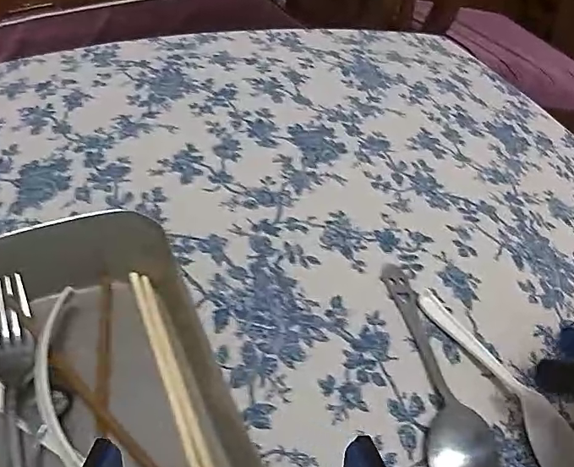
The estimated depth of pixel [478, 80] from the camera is 64.8 cm.
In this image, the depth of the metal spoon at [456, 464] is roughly 24.1 cm.
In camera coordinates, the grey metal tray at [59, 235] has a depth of 26.7 cm.
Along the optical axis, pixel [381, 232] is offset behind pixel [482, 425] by 11.6 cm.
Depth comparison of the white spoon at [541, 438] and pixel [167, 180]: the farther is pixel [167, 180].
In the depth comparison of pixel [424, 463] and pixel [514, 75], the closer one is pixel [424, 463].
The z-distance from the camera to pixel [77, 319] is 27.7 cm.
